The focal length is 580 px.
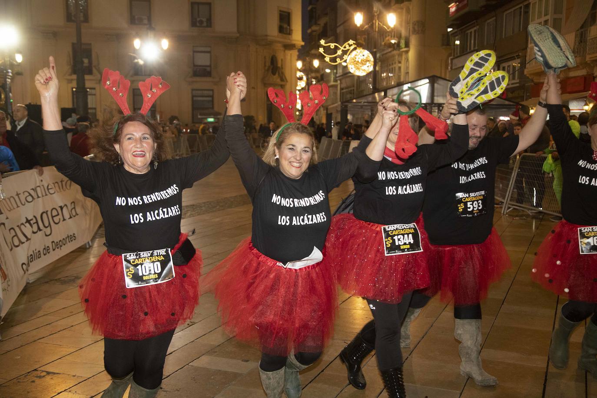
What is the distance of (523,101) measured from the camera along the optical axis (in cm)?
2761

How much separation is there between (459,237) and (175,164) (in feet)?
7.05

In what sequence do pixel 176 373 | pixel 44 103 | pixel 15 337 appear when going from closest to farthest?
pixel 44 103
pixel 176 373
pixel 15 337

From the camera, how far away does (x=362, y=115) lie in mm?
42188

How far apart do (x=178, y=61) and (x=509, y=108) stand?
32201 millimetres

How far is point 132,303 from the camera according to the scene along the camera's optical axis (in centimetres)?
333

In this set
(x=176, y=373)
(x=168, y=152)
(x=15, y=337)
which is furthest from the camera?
(x=15, y=337)

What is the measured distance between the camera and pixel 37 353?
488 cm

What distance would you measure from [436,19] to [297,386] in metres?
41.7

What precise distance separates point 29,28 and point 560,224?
4629 cm

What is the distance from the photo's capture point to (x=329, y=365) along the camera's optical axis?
465 centimetres

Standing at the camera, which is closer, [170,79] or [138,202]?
[138,202]

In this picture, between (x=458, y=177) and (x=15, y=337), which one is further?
(x=15, y=337)

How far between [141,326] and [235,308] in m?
0.59

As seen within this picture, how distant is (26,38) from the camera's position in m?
43.1

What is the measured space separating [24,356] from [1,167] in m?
3.26

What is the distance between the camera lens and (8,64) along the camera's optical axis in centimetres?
1620

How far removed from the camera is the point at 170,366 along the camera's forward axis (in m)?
4.60

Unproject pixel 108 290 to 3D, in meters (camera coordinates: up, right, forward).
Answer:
(-0.53, -1.10, 3.36)

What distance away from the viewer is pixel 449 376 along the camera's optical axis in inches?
174

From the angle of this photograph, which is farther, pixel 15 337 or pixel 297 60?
pixel 297 60

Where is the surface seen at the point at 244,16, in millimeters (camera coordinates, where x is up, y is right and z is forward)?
(14362, -4228, 45781)

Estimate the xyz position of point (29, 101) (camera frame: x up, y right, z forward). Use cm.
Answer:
(709, -1954, 4225)
